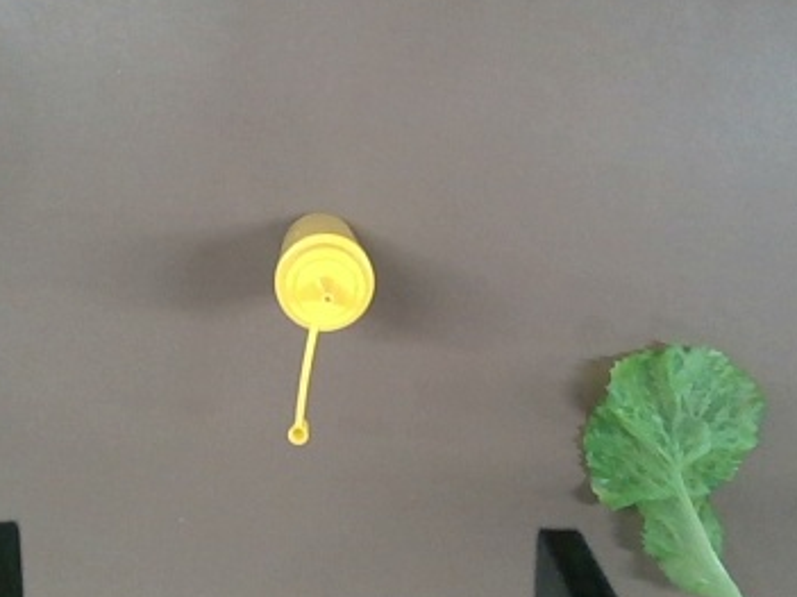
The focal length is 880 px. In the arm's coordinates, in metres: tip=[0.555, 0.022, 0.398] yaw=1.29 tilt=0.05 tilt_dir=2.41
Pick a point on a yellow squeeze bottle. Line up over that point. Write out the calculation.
Yellow squeeze bottle: pixel (325, 271)
Where the gripper would land: (305, 317)
Offset right in the image ~ 0.010 m
Offset up in the image ~ 0.022 m
Image right, in the arm's axes = (cos(yaw), sin(yaw)) = (cos(1.29), sin(1.29)) = (0.277, 0.961)
Image up, in the arm's axes = (-sin(yaw), cos(yaw)) = (-0.961, 0.277)
Move = offset right * image right + offset up * image up = 0.010 * (0.277, 0.961) + 0.022 * (-0.961, 0.277) = (-0.018, 0.016) m
New position = tip + move = (0.555, 0.022) + (-0.018, 0.016) = (0.537, 0.038) m
Distance to move = sqrt((-0.018)**2 + 0.016**2) = 0.024 m
Lined up before moving (within 0.02 m)? 0.024 >= 0.02, so no
